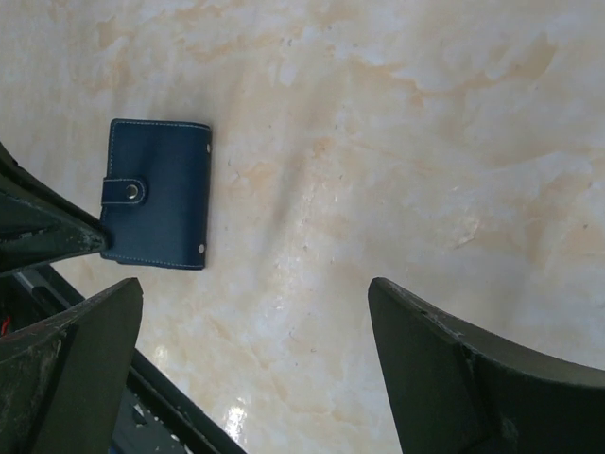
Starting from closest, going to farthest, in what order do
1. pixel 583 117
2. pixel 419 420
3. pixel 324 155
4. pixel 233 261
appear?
pixel 419 420 < pixel 583 117 < pixel 324 155 < pixel 233 261

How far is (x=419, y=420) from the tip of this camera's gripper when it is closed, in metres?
0.069

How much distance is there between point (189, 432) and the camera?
30.6 centimetres

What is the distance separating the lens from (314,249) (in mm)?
251

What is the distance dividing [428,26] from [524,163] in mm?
87

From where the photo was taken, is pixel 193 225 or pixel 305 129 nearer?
pixel 305 129

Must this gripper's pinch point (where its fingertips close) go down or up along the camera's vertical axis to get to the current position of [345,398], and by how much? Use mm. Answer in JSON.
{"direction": "down", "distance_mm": 78}

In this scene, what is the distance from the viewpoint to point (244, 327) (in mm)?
277

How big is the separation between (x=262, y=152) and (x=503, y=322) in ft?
0.557

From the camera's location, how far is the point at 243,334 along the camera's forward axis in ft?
0.912

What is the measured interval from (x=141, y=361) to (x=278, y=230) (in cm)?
18.2

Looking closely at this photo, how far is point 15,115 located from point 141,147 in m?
0.296

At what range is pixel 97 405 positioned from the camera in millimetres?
103

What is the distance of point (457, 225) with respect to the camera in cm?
21.1

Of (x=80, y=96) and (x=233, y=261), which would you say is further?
(x=80, y=96)

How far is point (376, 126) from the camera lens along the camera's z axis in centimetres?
23.3

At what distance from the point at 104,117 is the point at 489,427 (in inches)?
15.26

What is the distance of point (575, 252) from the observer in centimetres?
18.6

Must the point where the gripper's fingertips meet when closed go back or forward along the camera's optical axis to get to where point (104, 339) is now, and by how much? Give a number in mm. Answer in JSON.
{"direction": "back", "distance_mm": 42}

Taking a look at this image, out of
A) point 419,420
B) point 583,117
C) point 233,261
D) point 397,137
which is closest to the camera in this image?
point 419,420

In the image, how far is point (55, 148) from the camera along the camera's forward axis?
16.09 inches

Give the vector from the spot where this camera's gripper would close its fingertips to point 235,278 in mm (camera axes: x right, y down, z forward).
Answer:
(-29, 14, 134)

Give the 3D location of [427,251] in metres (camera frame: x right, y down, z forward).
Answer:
(0.064, 0.013, 0.218)

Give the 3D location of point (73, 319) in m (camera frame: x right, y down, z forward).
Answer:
(-0.055, 0.022, 0.094)

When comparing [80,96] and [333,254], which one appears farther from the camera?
[80,96]

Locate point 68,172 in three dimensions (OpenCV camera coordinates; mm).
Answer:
(-238, -55, 395)

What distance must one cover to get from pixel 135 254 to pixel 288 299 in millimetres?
117
